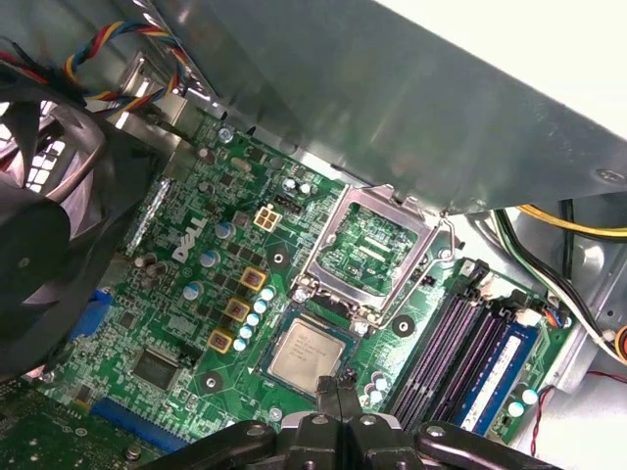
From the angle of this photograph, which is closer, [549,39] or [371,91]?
[549,39]

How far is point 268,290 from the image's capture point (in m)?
0.198

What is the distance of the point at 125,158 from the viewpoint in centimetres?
13.4

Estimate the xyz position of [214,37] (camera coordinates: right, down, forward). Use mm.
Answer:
(-31, -63, 120)

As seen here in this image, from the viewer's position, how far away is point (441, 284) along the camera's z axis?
205mm

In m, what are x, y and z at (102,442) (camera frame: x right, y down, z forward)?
(-0.097, 0.094, 0.178)

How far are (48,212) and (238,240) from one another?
103 millimetres

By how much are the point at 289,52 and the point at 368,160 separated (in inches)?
2.78

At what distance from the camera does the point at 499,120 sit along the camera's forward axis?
0.080 metres

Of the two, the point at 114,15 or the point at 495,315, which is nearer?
the point at 114,15

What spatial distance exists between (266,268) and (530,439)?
0.568 feet

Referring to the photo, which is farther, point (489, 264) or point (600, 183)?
point (489, 264)

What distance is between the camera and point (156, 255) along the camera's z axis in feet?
0.674

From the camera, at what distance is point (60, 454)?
16.0 centimetres

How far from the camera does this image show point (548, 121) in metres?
0.071

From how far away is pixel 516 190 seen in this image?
11.0 centimetres

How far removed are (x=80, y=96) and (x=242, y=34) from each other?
2.59 inches

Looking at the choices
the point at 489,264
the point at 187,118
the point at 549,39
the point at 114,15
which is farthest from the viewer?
the point at 489,264

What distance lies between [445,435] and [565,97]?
8.0 cm

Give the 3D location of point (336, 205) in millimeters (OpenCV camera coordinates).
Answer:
(11, -16, 182)

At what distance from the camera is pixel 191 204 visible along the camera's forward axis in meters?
0.205

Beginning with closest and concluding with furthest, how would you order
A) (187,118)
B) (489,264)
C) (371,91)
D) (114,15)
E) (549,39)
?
(549,39) → (371,91) → (114,15) → (187,118) → (489,264)

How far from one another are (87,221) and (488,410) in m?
0.187
